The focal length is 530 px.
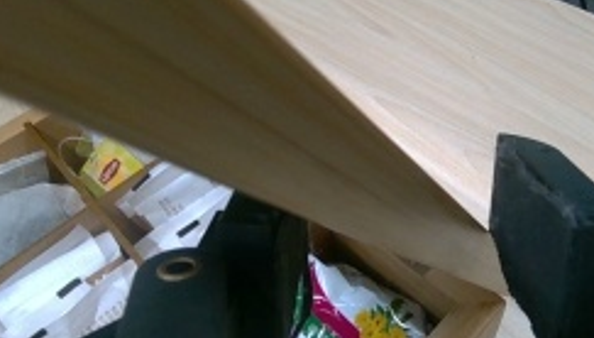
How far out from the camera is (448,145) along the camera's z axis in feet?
1.04

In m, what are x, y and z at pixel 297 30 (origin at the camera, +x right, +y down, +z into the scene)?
(0.001, -0.107, 0.408)

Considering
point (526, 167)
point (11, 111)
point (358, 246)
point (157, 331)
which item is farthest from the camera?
point (11, 111)

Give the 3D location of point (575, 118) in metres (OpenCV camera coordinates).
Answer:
(0.175, -0.031, 0.315)

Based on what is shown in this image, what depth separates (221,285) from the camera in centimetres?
6.7

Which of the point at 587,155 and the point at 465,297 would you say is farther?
the point at 587,155

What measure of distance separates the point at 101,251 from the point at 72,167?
68mm

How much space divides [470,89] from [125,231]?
0.23 m

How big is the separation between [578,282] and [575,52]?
13.27 inches

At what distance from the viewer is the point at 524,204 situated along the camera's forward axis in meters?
0.08

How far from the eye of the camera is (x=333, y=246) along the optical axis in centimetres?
22.7

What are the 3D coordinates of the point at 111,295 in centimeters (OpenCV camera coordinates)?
(-7.2, 4.9, 22.0)

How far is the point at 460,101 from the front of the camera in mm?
338

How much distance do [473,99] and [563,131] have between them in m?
0.06

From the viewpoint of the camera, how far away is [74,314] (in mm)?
213

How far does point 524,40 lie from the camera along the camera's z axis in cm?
36.6

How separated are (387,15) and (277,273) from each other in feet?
1.19

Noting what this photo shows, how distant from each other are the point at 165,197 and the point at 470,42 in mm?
246

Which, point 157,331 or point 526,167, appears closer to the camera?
point 157,331

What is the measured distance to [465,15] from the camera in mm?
392

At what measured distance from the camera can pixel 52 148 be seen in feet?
0.92

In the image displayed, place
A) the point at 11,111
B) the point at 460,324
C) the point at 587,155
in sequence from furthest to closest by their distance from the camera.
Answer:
the point at 11,111
the point at 587,155
the point at 460,324

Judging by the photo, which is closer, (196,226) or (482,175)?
(196,226)
